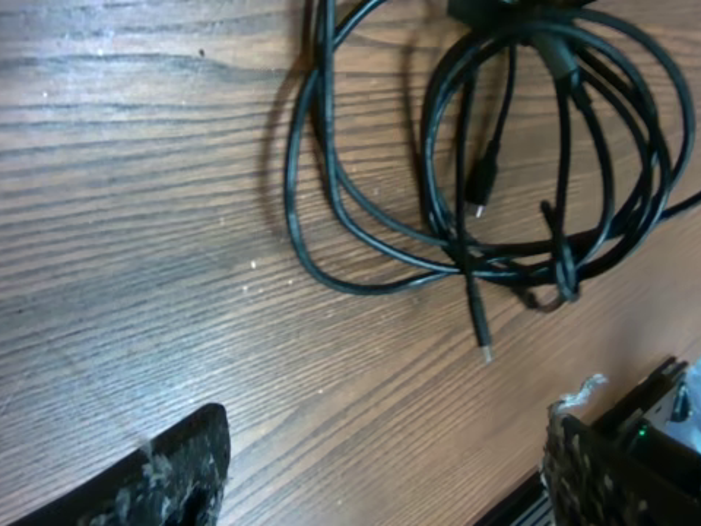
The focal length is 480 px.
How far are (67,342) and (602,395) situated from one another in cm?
45.9

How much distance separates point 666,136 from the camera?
0.36 m

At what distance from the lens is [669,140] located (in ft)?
1.19

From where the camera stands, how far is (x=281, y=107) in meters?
0.18

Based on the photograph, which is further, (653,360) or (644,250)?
(653,360)

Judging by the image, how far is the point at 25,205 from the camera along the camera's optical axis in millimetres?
149

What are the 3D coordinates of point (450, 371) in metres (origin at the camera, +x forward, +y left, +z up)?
(0.295, -0.063, -0.069)

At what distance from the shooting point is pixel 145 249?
172 millimetres

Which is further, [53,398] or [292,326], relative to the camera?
[292,326]

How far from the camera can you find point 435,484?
32.7 centimetres

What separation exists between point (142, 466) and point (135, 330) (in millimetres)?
120

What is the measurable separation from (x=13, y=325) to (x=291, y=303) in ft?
0.32

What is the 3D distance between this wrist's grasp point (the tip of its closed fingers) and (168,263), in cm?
11.5

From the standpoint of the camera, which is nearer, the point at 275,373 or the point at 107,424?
the point at 107,424

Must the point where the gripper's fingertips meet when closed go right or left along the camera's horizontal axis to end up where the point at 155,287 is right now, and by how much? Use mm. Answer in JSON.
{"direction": "left", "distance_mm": 78}

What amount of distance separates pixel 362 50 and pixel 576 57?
98 mm

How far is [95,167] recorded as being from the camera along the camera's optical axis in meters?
0.16

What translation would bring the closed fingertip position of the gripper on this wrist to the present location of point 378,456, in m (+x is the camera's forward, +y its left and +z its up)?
(0.186, -0.009, -0.081)

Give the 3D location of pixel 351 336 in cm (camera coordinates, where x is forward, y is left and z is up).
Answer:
(23.8, -0.1, -3.7)

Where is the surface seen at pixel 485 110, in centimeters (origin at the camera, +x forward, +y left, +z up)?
(24.0, -7.0, 7.9)

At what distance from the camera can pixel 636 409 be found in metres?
0.47

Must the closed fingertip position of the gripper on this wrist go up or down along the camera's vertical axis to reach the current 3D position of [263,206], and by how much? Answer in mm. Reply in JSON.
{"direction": "up", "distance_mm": 56}

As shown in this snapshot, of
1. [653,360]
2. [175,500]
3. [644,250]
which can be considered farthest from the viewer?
[653,360]

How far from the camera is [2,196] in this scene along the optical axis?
145mm

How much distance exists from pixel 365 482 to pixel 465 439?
8.6 centimetres

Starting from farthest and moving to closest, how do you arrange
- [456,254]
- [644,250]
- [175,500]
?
1. [644,250]
2. [456,254]
3. [175,500]

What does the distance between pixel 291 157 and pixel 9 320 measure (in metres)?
0.11
